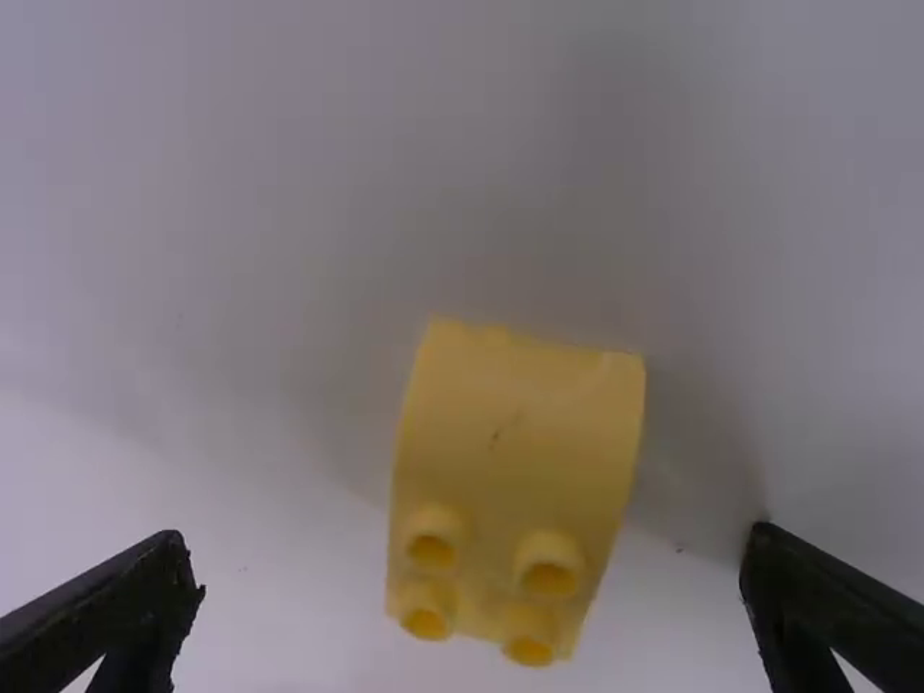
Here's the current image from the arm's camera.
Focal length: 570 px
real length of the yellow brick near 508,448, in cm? 4.9 cm
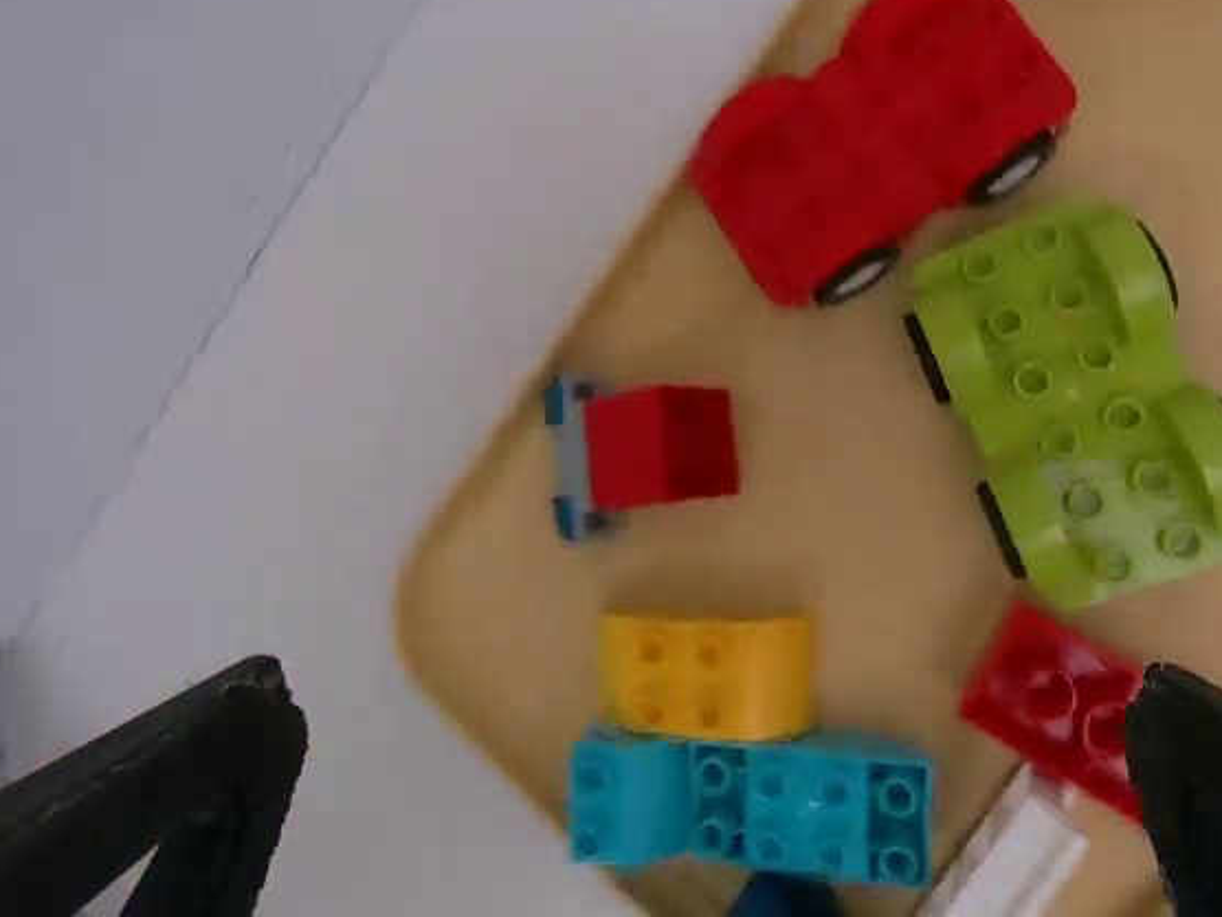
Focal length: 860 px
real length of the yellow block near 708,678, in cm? 6.3 cm
